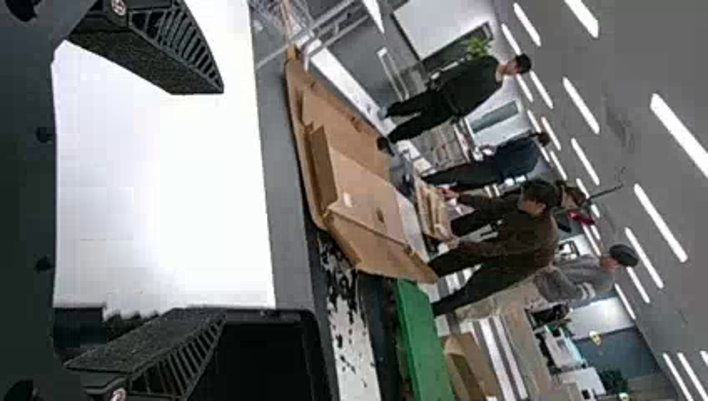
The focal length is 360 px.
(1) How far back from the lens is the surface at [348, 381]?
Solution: Close to 1.86 meters.
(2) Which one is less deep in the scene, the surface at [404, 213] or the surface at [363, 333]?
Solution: Should be the surface at [363, 333].
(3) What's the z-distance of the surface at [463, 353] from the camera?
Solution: Looks like 2.92 meters.
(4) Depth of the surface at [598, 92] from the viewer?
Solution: Roughly 5.04 meters.
